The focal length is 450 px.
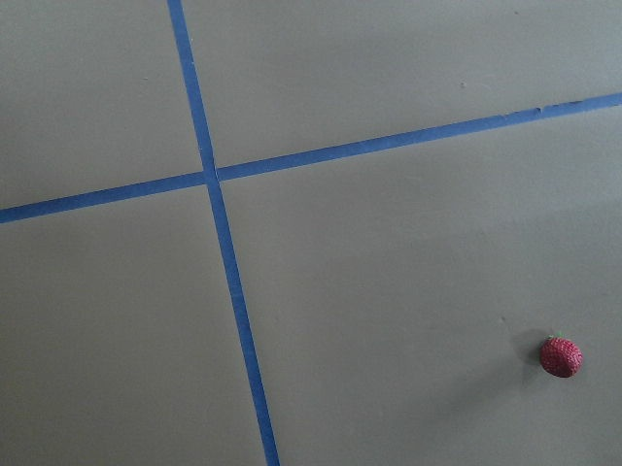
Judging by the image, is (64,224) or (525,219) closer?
(64,224)

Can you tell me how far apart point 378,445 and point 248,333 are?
140 millimetres

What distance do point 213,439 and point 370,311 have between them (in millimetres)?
158

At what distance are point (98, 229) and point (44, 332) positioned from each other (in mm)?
87

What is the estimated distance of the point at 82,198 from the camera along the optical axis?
0.332m

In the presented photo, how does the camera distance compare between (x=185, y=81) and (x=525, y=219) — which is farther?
(x=525, y=219)

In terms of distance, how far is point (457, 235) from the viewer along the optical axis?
0.361m

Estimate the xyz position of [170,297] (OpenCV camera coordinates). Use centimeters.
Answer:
(-10.7, 4.7, 34.2)

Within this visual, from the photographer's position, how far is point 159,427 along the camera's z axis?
1.138 feet

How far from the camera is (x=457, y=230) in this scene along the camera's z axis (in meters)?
0.360

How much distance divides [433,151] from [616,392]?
0.259 m

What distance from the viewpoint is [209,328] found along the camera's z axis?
13.64 inches

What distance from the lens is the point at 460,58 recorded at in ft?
1.157

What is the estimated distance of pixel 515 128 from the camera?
0.360 meters

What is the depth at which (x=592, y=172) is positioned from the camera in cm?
36.8

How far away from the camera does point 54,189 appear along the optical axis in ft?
1.084

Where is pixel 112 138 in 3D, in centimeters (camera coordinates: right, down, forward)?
(-14.6, -7.2, 33.2)

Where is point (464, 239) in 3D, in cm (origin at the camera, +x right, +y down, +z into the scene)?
(12.2, 0.3, 36.1)

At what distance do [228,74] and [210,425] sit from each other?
26.9 centimetres

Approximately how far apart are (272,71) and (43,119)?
0.170 m

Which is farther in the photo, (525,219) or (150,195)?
(525,219)
